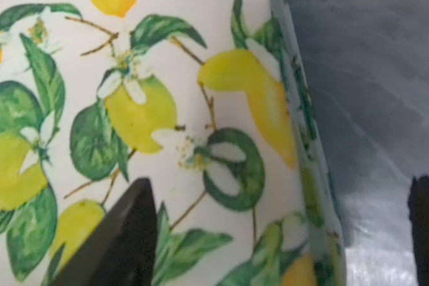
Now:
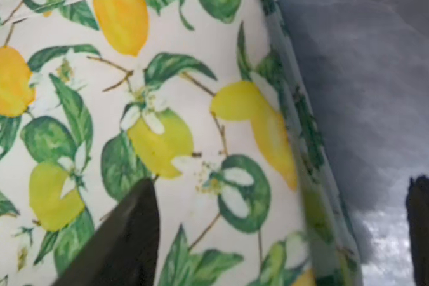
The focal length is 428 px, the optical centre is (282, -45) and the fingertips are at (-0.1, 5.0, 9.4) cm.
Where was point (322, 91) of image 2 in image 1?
[352, 20]
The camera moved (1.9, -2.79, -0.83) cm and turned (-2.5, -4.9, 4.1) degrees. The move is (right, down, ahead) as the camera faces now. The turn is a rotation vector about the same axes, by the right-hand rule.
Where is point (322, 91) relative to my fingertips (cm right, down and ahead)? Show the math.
In image 1: (352, 20)
Lens distortion: small
Corrected for the turn = (352, 20) rotated by (2.5, 4.9, -4.1) degrees = (394, -5)
Disparity in y = -5 - 91 = -96 px
Pixels from centre = -5 - (-45) = 40 px
Depth = (focal length · move down - pixels from centre · move ahead) / disparity = (428 · (-2.79) - 40 · (-0.83)) / (-96) = (-1194.12 - (-33.2)) / (-96) = -1160.92 / (-96) = 12.1 cm
Right of the camera ≈ 1.1 cm
Down from the camera ≈ 3.6 cm
From the fingertips = (right, down, depth) - fingertips = (1.1, 3.6, 12.1) - (-0.1, 5.0, 9.4) = (1.2, -1.4, 2.7) cm
Between the fingers? no
